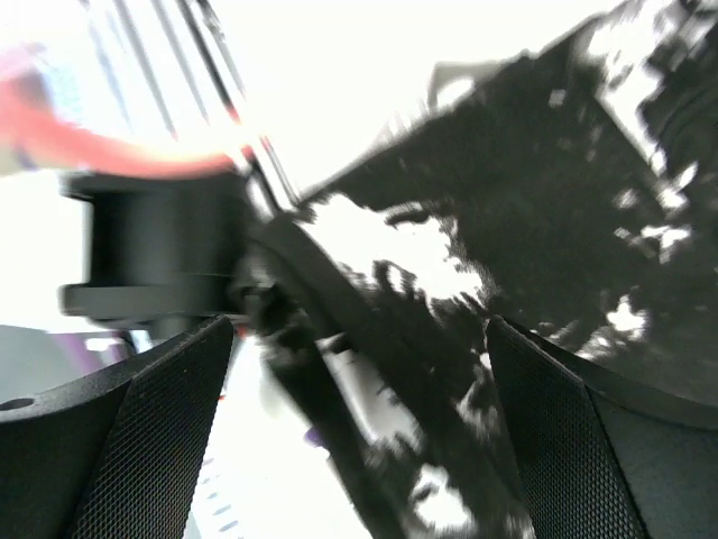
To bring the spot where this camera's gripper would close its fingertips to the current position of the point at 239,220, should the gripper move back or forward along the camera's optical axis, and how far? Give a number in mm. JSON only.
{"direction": "forward", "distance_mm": 49}

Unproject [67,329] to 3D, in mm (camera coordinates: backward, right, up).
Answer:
(-183, -125, -24)

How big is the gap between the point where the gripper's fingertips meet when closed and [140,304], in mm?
88

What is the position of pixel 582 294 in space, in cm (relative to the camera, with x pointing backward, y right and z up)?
(-21.4, 10.7, -1.1)

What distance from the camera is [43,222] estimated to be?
6.62 inches

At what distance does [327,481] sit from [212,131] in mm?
271

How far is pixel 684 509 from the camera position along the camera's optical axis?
6.3 cm

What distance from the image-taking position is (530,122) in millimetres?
214

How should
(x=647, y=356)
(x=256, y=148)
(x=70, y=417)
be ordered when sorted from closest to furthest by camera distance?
(x=70, y=417)
(x=647, y=356)
(x=256, y=148)

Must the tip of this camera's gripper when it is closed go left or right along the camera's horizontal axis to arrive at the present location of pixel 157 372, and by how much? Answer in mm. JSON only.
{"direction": "left", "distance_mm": 45}

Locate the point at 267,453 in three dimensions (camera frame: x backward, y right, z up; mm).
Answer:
(-289, -64, -119)

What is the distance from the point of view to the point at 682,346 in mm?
199

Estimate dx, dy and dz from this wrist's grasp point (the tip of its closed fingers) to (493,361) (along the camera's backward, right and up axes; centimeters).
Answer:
(-0.4, 4.6, -1.4)

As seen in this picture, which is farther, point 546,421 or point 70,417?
point 546,421

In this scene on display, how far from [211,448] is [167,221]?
0.606 ft

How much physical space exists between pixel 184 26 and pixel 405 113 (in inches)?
8.20

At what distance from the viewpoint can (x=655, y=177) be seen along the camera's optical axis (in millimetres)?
194

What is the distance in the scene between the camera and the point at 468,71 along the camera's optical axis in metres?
0.240

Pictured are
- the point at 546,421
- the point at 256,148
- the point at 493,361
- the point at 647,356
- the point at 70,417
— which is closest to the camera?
the point at 70,417

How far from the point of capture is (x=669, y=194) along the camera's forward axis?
7.61 inches

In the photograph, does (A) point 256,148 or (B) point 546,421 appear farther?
(A) point 256,148

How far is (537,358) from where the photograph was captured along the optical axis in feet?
0.366

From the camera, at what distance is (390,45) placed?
339 millimetres

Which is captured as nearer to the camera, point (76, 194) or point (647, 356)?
point (76, 194)

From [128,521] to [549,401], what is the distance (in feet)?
0.313

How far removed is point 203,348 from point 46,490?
0.062 m

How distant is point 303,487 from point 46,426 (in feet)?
0.820
